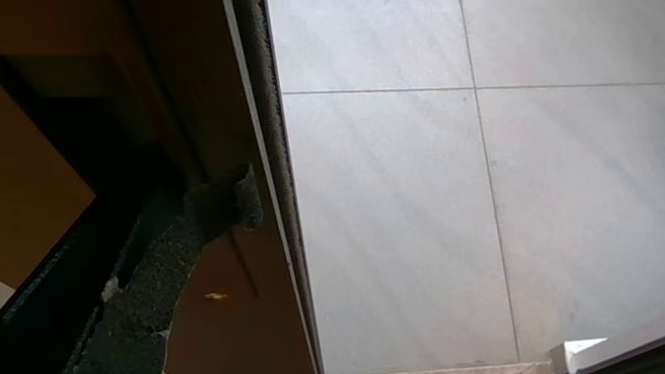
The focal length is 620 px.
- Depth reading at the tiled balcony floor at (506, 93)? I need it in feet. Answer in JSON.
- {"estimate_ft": 4.6}
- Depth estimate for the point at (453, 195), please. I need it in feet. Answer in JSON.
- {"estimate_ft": 4.3}
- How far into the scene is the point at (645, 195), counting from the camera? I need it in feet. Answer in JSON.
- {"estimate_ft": 4.3}
